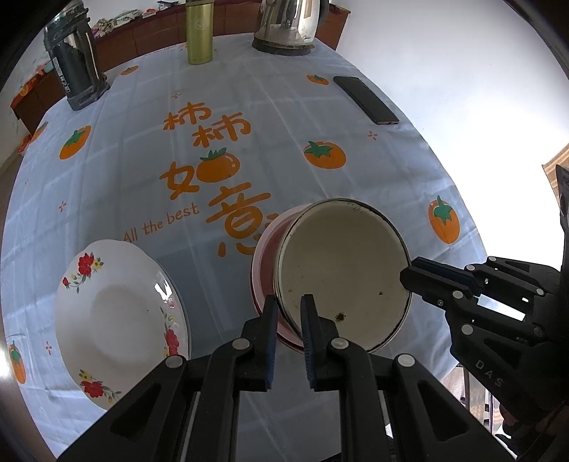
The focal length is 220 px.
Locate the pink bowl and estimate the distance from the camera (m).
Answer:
[265, 263], 0.159 m

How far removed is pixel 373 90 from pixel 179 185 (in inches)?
18.67

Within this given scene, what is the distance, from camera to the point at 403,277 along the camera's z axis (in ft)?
0.462

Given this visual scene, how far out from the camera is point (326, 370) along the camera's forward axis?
0.070 meters

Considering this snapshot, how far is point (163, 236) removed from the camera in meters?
0.220

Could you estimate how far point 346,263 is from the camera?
179 mm

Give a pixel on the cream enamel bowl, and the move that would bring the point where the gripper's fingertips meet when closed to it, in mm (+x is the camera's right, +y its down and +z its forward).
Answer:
[341, 274], offset (47, -10, 50)

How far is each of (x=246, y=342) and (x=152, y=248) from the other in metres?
0.193

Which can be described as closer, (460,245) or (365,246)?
(365,246)

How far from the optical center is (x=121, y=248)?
0.167 meters

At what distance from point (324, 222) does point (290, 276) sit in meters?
0.049

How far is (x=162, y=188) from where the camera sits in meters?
0.238

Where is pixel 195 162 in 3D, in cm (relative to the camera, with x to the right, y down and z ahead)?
(-12.1, -10.9, 25.6)

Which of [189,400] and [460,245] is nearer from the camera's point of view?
[189,400]

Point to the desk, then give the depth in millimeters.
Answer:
[142, 149], 251 millimeters

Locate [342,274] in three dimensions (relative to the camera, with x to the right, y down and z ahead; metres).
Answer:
(0.047, 0.026, 0.180)

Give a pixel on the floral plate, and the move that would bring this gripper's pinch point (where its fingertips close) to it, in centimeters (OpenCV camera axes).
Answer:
(117, 313), offset (-17.9, 3.8, 4.2)

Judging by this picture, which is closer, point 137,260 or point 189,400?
point 189,400

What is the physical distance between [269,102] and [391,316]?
1.167ft

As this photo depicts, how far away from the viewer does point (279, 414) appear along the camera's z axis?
0.591ft

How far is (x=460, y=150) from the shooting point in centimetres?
101.6
